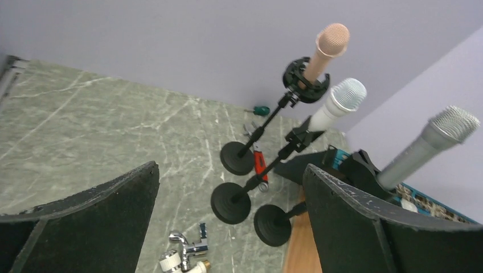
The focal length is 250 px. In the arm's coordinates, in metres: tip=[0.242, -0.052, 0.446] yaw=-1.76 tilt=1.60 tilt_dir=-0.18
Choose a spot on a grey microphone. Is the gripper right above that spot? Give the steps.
Grey microphone: pixel (453, 124)
Spot straight below the gripper: below the image
Offset right in the image: about 0.299 m
Offset up in the image: about 0.138 m
Image right, in the arm's axes = (cos(yaw), sin(yaw)) = (cos(-1.76), sin(-1.76)) = (-0.188, -0.982)
Image up, in the arm's axes = (-sin(yaw), cos(yaw)) = (0.982, -0.188)
Move = offset right * image right + offset up * image up = 0.299 * (-0.188, -0.982) + 0.138 * (0.982, -0.188) = (0.079, -0.320) m
Target = tip + move = (0.242, -0.052) + (0.079, -0.320) = (0.321, -0.372) m
Length of the move = sqrt(0.079^2 + (-0.320)^2) = 0.330 m
Lined up (within 0.02 m)? 0.330 >= 0.02, so no
